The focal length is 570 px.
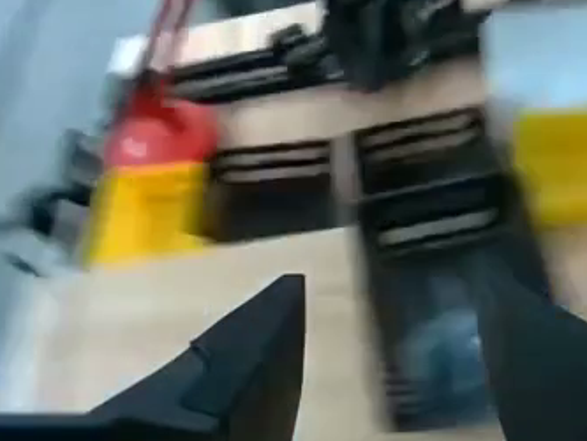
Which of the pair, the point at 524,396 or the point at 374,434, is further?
the point at 374,434

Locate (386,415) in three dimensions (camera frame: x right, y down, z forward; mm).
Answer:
(59, 121, 355)

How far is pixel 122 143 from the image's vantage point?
72.3 cm

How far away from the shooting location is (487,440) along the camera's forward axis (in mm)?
330

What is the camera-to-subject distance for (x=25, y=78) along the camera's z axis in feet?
8.34

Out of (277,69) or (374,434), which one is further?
(277,69)

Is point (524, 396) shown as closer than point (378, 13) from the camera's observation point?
Yes

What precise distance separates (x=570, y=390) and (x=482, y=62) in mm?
673

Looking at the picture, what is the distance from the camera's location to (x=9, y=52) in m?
2.69

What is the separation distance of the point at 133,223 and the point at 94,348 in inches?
9.87

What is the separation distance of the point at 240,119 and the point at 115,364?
40.7 cm

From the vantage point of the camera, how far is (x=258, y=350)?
2.88 inches

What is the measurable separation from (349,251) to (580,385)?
366 mm

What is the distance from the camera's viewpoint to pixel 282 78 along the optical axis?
0.77 meters

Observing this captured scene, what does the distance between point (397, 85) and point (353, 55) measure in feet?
0.47

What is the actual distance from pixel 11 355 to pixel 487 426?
35.5cm

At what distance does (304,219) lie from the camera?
641 millimetres

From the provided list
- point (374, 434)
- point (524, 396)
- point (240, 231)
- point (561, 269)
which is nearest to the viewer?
point (524, 396)

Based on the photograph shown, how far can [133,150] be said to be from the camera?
0.71 m

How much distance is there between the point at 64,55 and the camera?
2.56 m

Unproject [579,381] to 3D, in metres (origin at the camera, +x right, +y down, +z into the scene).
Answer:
(0.034, 0.019, 0.065)

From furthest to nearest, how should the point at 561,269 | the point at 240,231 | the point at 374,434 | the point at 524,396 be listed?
1. the point at 240,231
2. the point at 561,269
3. the point at 374,434
4. the point at 524,396

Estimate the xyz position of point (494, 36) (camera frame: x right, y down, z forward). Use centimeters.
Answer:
(23.3, -21.3, 63.4)
